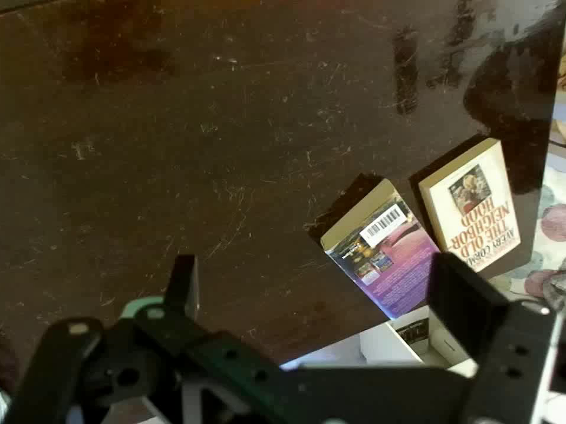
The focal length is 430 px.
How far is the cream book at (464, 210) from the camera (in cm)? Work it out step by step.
True size ≈ 11.0 cm
Endpoints: (431, 222), (511, 195)
Apparent size = √((511 - 431)² + (222 - 195)²) = 84 px
Depth = focal length × true size / apparent size = 430 × 11.0 / 84 = 56.3 cm
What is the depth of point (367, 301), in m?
0.587
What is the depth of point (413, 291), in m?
0.537
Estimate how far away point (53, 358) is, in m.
0.095
